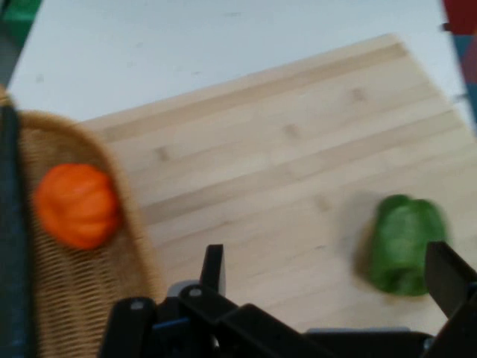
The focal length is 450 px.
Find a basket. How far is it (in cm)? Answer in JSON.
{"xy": [71, 299], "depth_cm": 43.3}
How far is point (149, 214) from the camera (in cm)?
48.5
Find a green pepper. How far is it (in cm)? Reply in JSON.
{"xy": [404, 242], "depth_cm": 39.1}
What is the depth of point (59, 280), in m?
0.443
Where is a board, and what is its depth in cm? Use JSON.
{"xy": [283, 165], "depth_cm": 50.6}
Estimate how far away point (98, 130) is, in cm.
54.9
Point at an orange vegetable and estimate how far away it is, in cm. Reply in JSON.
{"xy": [77, 205], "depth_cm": 40.1}
